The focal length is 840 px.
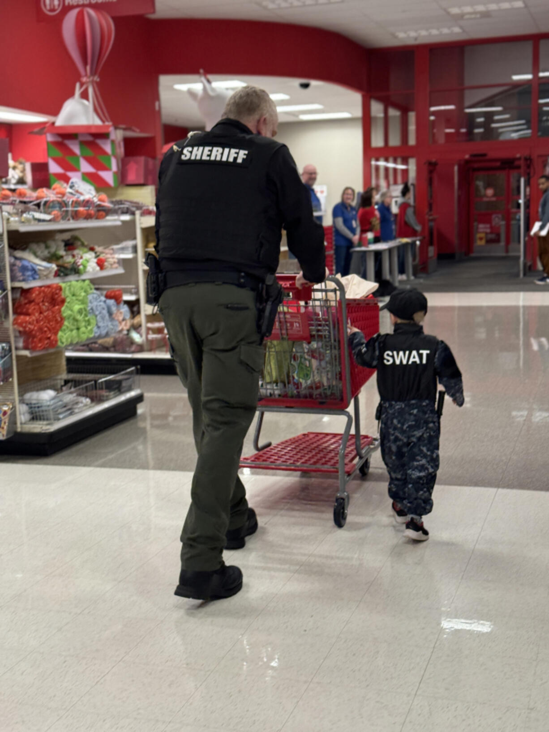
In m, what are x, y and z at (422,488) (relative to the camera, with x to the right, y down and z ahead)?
(0.57, 0.47, 3.21)

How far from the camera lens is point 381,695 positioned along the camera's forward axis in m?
2.20

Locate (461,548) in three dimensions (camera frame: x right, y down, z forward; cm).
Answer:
(71, 69, 317)

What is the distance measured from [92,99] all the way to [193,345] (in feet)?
18.1

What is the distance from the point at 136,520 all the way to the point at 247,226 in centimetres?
148

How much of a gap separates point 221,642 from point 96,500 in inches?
59.7

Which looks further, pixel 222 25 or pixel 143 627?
pixel 222 25

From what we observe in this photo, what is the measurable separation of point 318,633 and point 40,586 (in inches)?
41.0

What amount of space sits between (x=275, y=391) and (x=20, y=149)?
8.09 metres

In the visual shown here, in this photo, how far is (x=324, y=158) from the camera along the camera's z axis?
80.1 feet

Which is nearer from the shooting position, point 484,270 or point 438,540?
point 438,540

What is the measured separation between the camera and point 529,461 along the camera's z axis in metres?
4.23

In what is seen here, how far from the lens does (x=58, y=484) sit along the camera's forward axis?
13.5ft

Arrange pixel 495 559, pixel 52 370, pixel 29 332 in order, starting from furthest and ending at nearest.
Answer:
pixel 52 370, pixel 29 332, pixel 495 559

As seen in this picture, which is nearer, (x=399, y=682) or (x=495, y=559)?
(x=399, y=682)

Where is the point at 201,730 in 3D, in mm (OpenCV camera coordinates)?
(-180, 895, 2062)

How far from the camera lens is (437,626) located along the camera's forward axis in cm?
256

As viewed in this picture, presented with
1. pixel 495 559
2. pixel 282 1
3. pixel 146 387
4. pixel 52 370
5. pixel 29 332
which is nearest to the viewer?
pixel 495 559

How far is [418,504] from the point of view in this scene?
3215 mm

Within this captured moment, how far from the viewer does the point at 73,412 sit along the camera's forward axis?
16.1ft

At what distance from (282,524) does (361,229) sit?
9.58m

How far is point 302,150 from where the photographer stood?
80.2 feet

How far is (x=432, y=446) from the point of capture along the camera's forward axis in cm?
322
